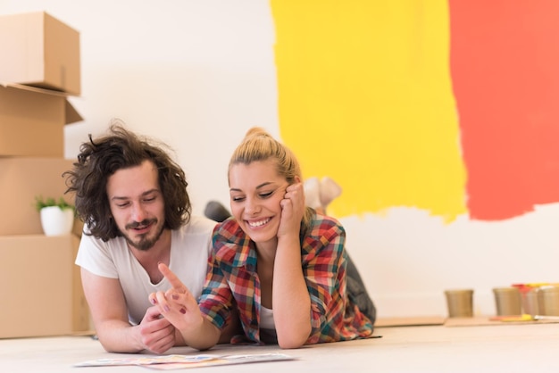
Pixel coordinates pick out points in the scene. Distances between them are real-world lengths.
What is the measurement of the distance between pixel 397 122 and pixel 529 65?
0.61 m

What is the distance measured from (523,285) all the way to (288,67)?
1.45 meters

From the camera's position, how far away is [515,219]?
3.18m

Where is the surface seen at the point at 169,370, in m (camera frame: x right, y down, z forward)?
(-0.20, 0.33, 1.35)

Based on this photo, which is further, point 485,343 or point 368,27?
point 368,27

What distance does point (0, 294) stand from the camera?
2699mm

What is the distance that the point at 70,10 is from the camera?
3586 mm

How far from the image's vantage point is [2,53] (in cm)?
286

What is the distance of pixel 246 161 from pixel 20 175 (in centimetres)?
144

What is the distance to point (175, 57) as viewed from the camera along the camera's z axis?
3500 millimetres

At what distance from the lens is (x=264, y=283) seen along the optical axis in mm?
1840

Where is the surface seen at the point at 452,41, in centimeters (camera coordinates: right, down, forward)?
(76, -64, 328)

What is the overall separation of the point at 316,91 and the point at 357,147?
32 centimetres

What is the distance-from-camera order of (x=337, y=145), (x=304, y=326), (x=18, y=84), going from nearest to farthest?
(x=304, y=326) → (x=18, y=84) → (x=337, y=145)

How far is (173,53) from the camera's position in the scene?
3506 mm

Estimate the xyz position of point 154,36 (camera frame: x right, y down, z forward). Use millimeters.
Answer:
(-593, -711, 3527)

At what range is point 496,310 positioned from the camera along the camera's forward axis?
3.02m

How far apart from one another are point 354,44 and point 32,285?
171cm

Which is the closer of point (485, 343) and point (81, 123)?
point (485, 343)

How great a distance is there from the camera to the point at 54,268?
277 cm

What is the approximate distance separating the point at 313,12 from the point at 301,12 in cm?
6

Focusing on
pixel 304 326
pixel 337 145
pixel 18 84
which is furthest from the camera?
pixel 337 145

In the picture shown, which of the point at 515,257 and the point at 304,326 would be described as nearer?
the point at 304,326
